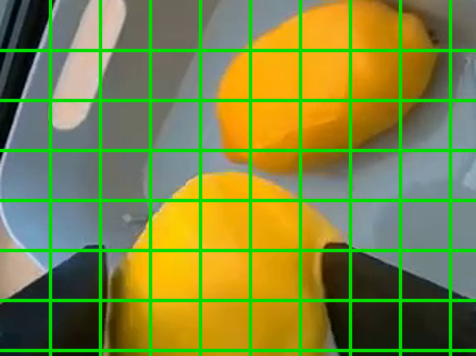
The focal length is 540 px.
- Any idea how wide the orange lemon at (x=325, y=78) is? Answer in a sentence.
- It's about 4.9 cm across.
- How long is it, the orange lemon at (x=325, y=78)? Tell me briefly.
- around 7.9 cm
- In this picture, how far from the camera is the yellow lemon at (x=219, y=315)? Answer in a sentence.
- That's 9.1 cm.
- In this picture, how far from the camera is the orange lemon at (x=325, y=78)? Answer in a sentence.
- It's 17.0 cm away.
